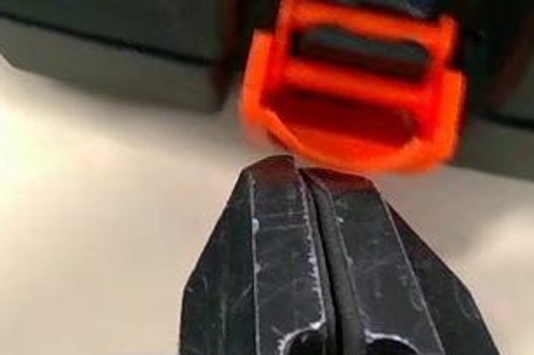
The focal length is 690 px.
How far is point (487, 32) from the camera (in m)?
0.085
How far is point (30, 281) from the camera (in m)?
0.108
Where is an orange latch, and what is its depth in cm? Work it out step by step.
Location: (404, 136)
Endpoints: (247, 64), (462, 107)
Size in pixels = sqrt((462 - 247)^2 + (107 - 64)^2) = 219 px
Actual size ≈ 2.7 cm
Distance = focal length * actual size / size in pixels = 690 * 2.7 / 219 = 8.5 cm
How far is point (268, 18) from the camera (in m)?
0.091
